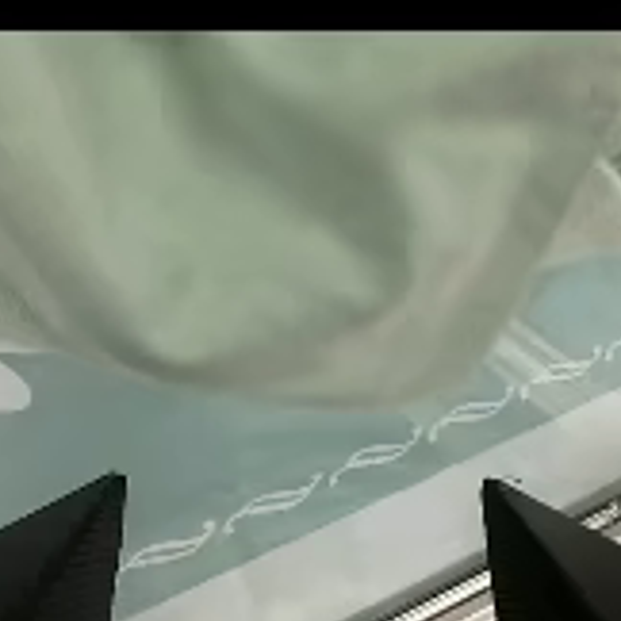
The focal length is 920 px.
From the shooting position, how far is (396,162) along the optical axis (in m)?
0.23

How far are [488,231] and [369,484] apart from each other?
88mm

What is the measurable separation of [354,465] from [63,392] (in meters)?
0.10

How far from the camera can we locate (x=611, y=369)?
12.49 inches

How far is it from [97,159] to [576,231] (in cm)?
14.4

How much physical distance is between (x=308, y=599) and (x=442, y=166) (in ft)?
0.49

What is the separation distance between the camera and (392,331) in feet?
0.86

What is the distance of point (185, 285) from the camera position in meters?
0.23

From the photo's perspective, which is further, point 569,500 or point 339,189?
point 569,500

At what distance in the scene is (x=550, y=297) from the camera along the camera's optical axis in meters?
0.29

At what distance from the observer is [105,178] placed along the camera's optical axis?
0.21 m

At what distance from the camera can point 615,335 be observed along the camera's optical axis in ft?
1.02

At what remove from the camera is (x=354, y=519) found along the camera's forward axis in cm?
29.1

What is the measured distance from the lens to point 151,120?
0.20 metres

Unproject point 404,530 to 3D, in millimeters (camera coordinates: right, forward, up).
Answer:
(31, 305, -74)

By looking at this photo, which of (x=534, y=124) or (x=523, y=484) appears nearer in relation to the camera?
(x=534, y=124)

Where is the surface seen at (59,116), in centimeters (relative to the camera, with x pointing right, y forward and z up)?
(-5.3, 19.6, 4.0)

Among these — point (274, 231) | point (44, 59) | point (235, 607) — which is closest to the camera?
point (44, 59)

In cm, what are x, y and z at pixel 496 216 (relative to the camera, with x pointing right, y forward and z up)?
(5.1, 25.5, 2.6)

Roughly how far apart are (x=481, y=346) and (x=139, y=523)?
115 mm

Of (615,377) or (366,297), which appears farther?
(615,377)

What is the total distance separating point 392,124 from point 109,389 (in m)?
0.10

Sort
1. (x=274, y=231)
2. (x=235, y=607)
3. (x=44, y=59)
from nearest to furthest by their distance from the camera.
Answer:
(x=44, y=59) → (x=274, y=231) → (x=235, y=607)
